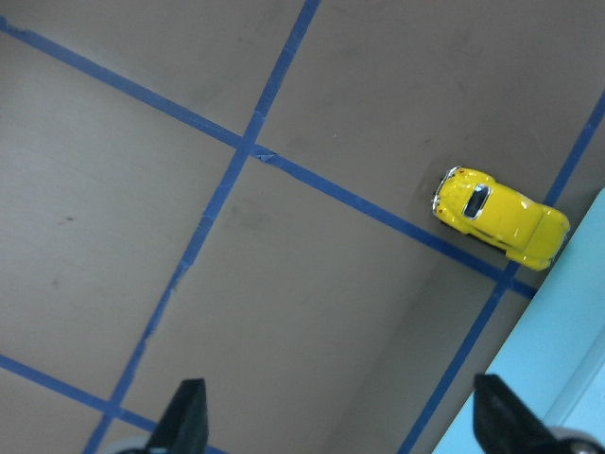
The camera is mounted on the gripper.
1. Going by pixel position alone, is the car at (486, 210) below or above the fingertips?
above
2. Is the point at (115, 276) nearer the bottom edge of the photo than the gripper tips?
no
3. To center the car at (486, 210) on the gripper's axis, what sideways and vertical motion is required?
0.120m right and 0.052m up
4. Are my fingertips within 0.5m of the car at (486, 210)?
yes
